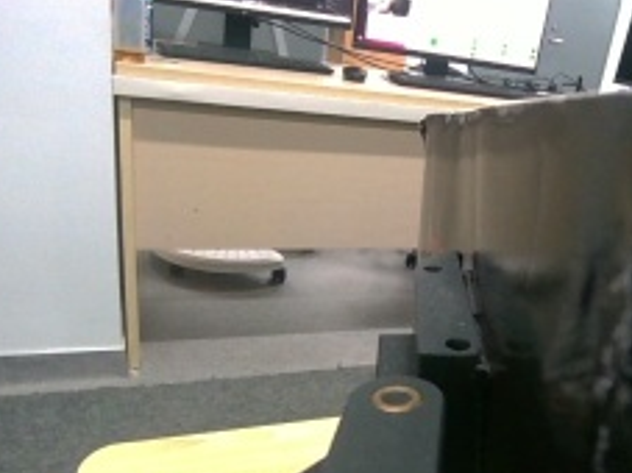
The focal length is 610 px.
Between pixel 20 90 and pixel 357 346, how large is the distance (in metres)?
1.044

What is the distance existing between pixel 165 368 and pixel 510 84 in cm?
132.2

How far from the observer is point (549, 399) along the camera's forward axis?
0.069 meters

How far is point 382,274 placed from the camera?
2317 mm

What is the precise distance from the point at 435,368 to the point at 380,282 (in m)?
2.173

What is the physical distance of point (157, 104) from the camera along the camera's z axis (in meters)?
1.388

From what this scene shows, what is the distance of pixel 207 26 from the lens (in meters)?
1.972

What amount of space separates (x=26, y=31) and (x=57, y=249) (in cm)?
45.1

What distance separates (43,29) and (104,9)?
0.387 ft

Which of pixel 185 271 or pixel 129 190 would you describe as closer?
pixel 129 190

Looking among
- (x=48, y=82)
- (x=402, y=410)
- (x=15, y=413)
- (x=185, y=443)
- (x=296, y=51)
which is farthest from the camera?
(x=296, y=51)

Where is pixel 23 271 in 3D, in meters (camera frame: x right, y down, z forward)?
(-0.630, 0.080, 1.444)

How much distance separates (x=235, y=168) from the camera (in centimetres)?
148.0

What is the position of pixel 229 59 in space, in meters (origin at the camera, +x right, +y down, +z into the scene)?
(-0.203, -0.435, 1.574)

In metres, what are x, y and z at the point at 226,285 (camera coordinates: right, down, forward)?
(-0.286, 0.166, 2.091)

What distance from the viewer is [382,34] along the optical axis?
5.963 feet

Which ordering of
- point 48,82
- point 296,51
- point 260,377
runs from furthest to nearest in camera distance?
point 296,51 > point 260,377 > point 48,82

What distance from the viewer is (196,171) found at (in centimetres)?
146.6

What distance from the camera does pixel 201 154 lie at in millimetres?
1452

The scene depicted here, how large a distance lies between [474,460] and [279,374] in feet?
5.158

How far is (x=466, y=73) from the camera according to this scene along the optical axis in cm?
195.2

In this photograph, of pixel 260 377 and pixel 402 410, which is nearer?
pixel 402 410

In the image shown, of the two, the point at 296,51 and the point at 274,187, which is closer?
the point at 274,187
